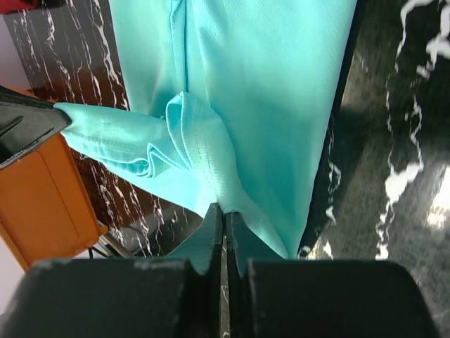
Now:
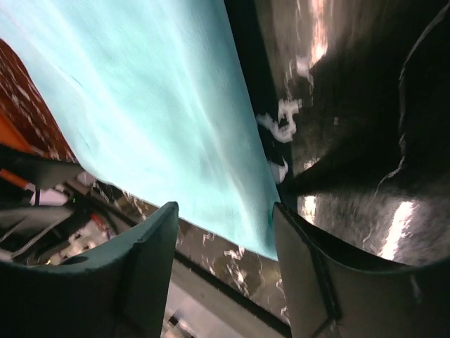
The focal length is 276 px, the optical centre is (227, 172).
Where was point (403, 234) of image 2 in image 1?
out of view
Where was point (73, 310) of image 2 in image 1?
on the gripper
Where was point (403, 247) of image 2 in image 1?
out of view
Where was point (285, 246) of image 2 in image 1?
on the gripper
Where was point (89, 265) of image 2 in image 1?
on the gripper
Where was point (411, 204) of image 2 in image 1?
out of view
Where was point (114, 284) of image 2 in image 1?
on the gripper
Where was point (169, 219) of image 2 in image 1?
on the gripper
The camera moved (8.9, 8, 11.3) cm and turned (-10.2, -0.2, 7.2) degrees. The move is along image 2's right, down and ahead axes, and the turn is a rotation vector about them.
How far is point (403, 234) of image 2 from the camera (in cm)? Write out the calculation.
In image 1: out of view, so can't triangulate
Depth ≈ 11.7 cm
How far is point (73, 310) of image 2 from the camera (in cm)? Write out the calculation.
In image 1: it moves with the camera, so can't triangulate
Depth ≈ 5.5 cm
